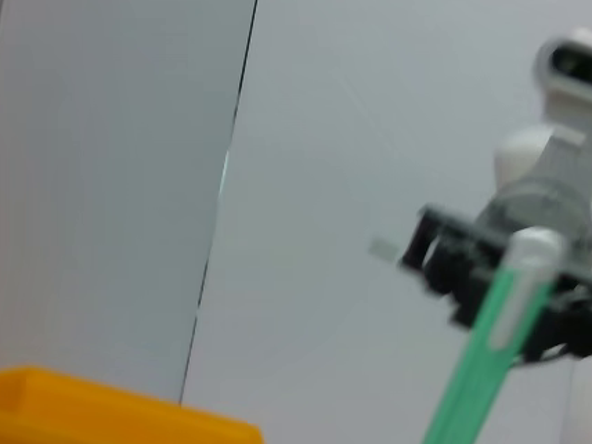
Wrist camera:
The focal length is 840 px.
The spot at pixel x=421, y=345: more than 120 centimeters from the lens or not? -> No
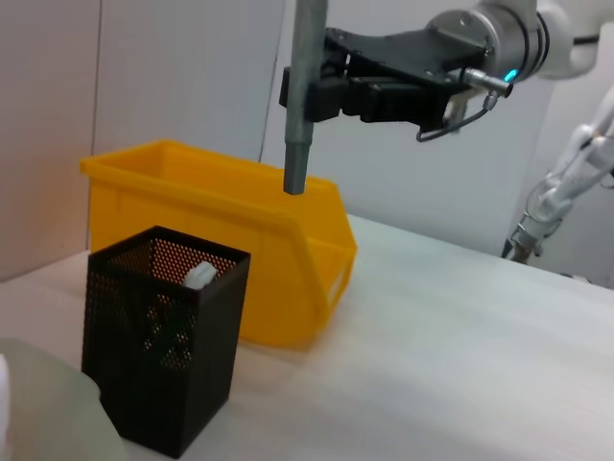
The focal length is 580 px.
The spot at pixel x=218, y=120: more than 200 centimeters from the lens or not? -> No
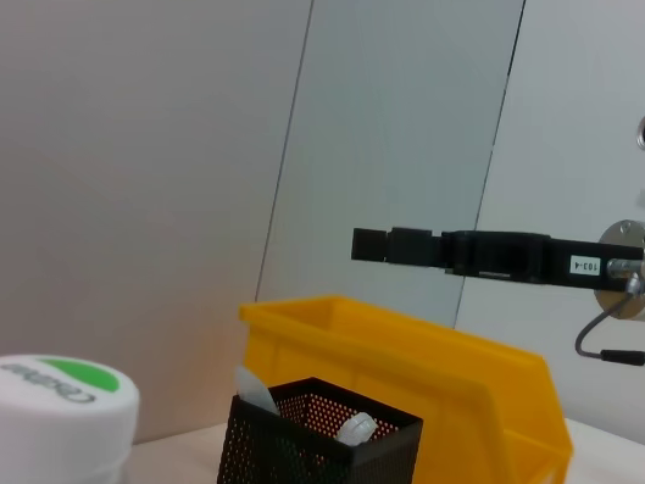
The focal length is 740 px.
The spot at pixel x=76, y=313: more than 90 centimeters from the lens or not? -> No
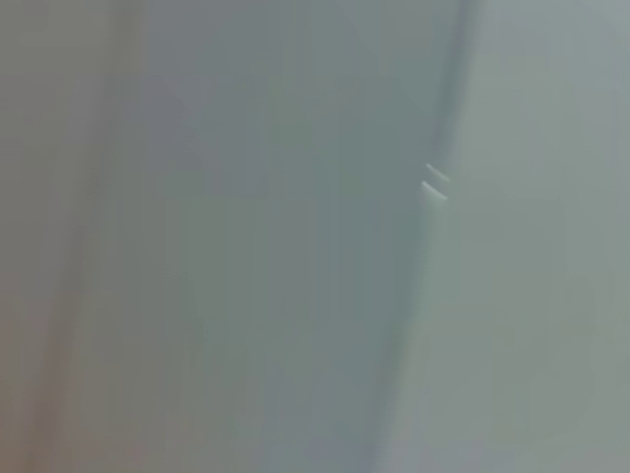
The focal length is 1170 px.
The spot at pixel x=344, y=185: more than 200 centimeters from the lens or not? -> No
